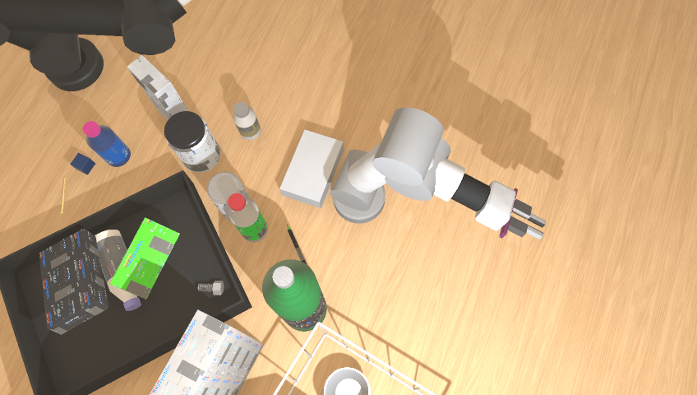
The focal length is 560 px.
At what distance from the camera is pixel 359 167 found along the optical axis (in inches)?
38.66

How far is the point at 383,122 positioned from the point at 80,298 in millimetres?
696

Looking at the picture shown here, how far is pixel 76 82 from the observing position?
4.152ft

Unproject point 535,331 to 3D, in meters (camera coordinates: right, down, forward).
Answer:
(0.360, 0.257, 1.085)

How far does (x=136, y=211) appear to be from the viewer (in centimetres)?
118.3

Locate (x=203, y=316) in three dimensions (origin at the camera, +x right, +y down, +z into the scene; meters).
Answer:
(-0.213, 0.174, 0.826)

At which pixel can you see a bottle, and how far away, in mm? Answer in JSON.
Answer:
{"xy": [246, 217], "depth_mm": 1036}

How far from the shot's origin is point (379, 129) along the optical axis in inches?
48.81

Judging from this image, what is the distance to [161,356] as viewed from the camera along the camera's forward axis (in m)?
1.09

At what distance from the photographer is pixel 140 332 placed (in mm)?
1103

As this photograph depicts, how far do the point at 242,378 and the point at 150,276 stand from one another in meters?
0.25

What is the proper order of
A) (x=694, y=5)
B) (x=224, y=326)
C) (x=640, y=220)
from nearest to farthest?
(x=224, y=326) → (x=640, y=220) → (x=694, y=5)

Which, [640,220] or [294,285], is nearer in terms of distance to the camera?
[294,285]

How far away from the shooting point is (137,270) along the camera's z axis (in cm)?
103.0

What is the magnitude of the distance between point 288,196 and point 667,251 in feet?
2.55

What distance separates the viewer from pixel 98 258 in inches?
42.28

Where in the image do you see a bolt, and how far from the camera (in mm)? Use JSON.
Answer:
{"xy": [212, 287], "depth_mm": 1109}

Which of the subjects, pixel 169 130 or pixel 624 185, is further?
pixel 624 185

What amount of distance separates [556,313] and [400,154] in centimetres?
52.1
